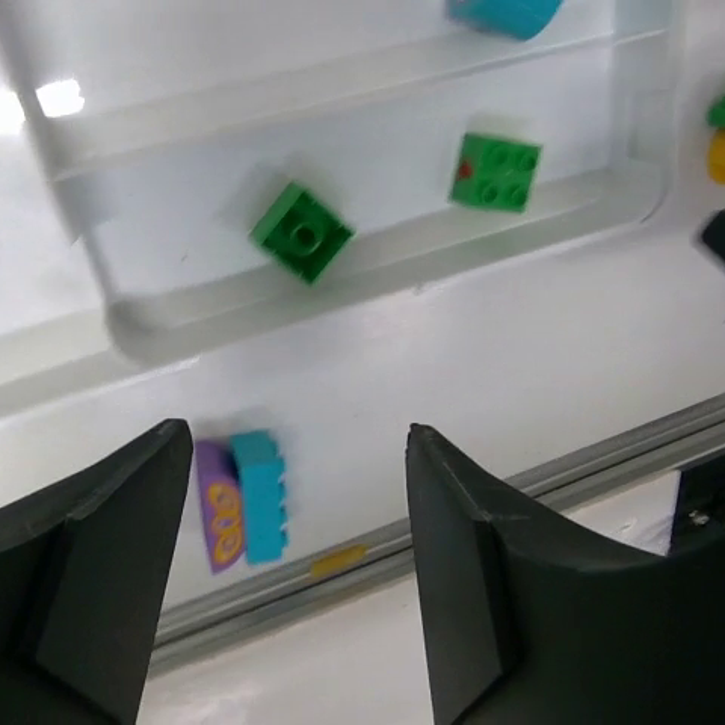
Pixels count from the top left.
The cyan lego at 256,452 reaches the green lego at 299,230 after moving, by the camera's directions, 2.3 cm to the right, 10.1 cm up and 4.4 cm back.
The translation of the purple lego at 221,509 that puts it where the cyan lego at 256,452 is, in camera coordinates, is 1.7 cm to the right, 2.8 cm up and 0.5 cm forward.
